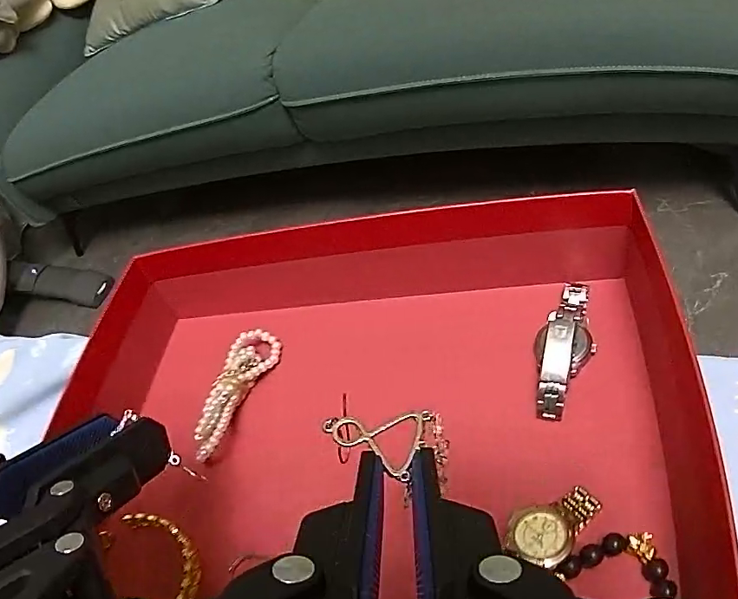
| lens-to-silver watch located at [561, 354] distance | 18.9 cm |
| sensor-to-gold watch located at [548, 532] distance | 14.9 cm |
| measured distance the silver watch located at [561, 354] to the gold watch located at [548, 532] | 6.8 cm |
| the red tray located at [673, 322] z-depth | 15.3 cm |
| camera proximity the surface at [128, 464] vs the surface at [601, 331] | the surface at [128, 464] |
